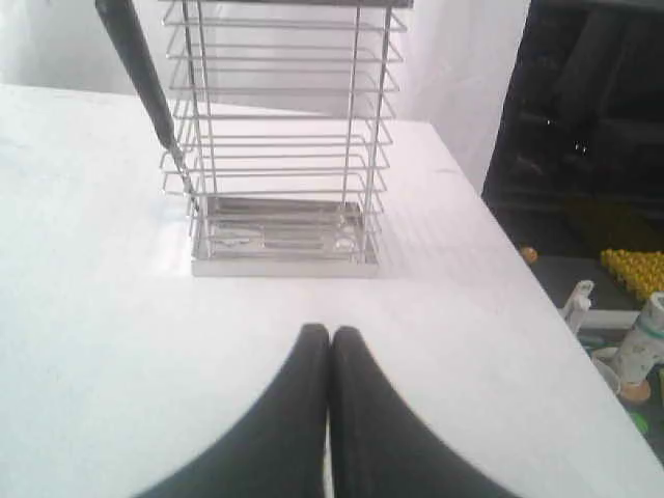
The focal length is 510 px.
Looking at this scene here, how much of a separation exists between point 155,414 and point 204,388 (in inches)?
1.31

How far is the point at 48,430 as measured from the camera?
0.299 meters

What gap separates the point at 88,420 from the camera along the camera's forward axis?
0.307m

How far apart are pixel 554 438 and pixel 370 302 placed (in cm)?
16.0

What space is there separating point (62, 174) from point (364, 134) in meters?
0.392

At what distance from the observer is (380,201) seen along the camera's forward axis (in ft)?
1.844

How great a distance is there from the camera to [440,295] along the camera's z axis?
0.437m

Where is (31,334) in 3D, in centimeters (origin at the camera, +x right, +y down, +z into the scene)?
(-20.9, 7.7, 36.0)

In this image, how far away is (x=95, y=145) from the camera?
629 millimetres

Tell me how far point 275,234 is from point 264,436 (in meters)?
0.407

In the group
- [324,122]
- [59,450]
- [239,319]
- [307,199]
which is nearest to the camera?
[59,450]

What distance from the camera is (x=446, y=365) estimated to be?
0.368 m

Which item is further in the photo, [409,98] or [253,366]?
[409,98]

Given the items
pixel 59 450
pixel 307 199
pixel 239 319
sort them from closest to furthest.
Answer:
pixel 59 450 < pixel 239 319 < pixel 307 199

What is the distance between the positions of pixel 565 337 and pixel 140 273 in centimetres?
34.7

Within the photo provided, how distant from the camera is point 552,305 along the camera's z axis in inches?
17.20

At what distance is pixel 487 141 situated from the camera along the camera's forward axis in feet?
2.781

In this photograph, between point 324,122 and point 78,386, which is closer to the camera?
point 78,386

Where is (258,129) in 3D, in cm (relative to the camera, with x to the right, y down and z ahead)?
(-10.1, -13.5, 72.0)

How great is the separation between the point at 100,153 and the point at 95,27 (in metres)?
0.236

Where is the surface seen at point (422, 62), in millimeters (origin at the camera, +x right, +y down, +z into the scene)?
(140, -246, 781)

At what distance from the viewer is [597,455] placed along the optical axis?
1.037ft

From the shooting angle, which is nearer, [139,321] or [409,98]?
[139,321]
